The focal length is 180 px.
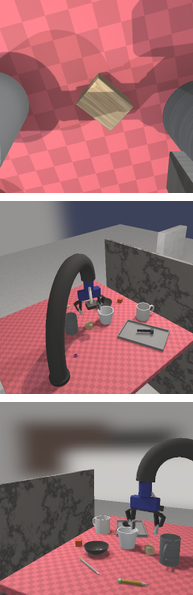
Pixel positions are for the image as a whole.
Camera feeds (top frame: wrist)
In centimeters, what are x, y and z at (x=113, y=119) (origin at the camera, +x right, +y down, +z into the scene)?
(1.5, 2.0, 15.0)

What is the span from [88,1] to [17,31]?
0.07m

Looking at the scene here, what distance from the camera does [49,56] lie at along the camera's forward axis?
166 mm

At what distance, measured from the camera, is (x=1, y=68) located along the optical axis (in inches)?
6.71

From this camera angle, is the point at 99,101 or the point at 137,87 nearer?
the point at 99,101

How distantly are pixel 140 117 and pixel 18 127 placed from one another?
0.11 m

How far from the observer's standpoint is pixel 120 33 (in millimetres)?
159

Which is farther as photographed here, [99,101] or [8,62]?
[8,62]

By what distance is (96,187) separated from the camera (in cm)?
20.6

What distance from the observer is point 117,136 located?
187 millimetres

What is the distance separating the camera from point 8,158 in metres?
0.20

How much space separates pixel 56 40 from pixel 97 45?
3.8 centimetres

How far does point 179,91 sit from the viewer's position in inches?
6.51

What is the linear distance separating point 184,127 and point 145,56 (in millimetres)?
72

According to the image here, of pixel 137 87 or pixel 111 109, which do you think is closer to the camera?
pixel 111 109

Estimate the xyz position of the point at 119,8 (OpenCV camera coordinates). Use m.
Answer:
(0.020, -0.077, 0.154)

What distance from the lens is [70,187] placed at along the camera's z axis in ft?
0.68
